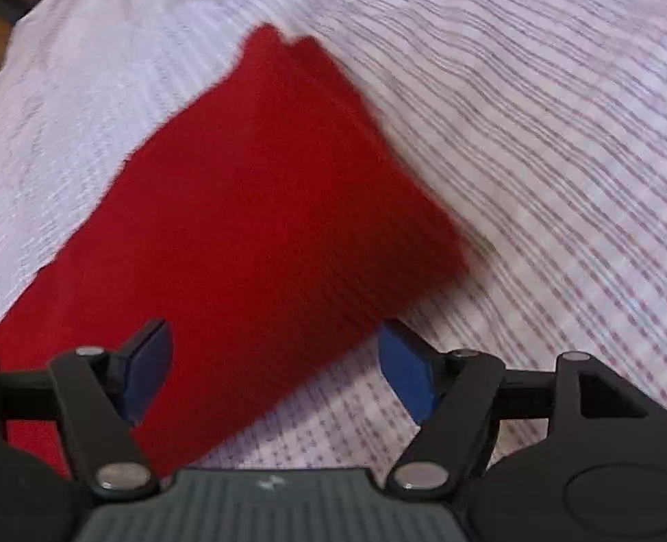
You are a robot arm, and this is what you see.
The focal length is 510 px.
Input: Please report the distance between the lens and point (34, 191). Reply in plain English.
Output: In camera coordinates, point (34, 191) has a depth of 49.3 cm.
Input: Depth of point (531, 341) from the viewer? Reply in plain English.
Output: Point (531, 341) is at a depth of 15.6 cm.
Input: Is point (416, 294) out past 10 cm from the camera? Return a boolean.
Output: true
